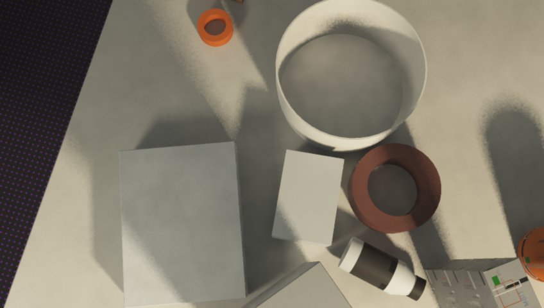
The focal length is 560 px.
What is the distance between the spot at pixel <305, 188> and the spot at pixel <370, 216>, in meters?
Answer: 0.09m
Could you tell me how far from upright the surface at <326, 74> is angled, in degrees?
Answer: 90 degrees
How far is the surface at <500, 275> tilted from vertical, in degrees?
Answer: 90 degrees
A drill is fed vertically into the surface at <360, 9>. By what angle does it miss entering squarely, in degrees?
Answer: 89 degrees
